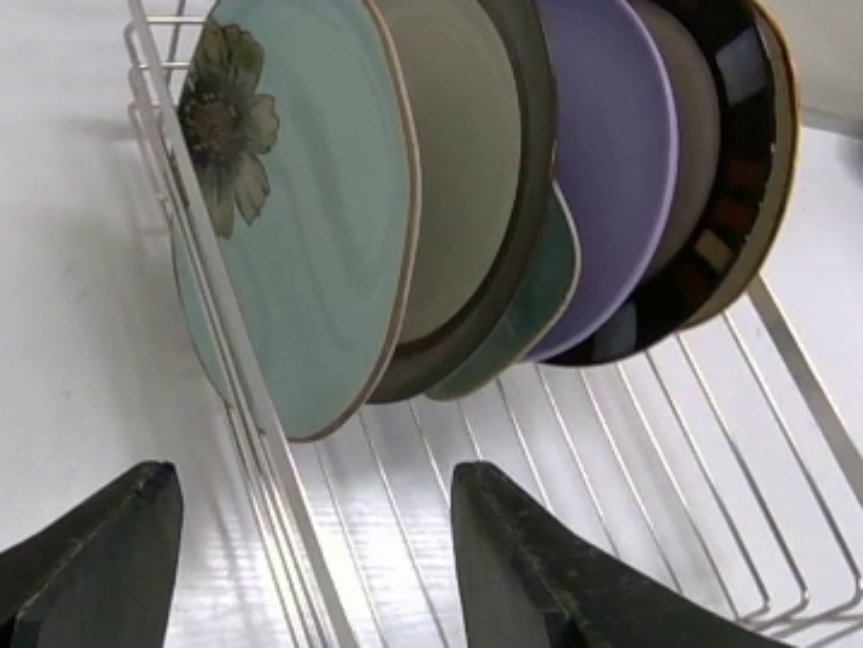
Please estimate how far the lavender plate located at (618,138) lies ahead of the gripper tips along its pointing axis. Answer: 26.4 cm
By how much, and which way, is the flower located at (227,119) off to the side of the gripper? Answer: Left 4.7 cm
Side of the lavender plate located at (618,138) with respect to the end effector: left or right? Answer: Right
